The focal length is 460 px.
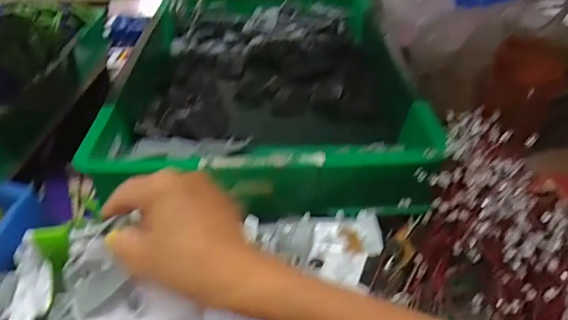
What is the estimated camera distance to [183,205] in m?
0.262

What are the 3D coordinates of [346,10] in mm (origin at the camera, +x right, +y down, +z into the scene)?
(111, -266, 823)

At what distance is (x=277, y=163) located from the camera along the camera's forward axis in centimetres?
42.7

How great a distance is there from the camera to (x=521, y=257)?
36.7 centimetres

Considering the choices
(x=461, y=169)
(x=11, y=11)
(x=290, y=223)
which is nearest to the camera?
(x=461, y=169)

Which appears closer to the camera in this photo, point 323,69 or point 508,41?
point 508,41

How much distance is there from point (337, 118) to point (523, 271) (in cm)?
32.3

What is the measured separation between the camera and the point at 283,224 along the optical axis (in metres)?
0.472

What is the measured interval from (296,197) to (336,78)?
269 millimetres

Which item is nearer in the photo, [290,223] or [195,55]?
[290,223]

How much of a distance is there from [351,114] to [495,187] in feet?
0.886

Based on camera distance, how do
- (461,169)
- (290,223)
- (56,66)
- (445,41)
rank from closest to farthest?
1. (461,169)
2. (290,223)
3. (445,41)
4. (56,66)

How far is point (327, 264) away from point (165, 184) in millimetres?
219

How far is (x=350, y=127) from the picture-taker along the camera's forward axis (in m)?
0.622

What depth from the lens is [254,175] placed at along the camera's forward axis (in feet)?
1.427

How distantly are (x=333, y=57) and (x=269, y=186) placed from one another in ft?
1.098

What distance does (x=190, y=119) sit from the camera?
59.8 centimetres

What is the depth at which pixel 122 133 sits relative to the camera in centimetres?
50.7

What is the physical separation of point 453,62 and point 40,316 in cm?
56.6

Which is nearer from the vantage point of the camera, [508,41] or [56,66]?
[508,41]

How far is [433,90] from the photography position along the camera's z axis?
660 millimetres

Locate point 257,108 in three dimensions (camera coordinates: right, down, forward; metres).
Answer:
(-0.039, -0.074, 0.662)

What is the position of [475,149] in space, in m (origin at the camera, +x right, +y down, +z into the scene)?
(0.172, -0.010, 0.425)
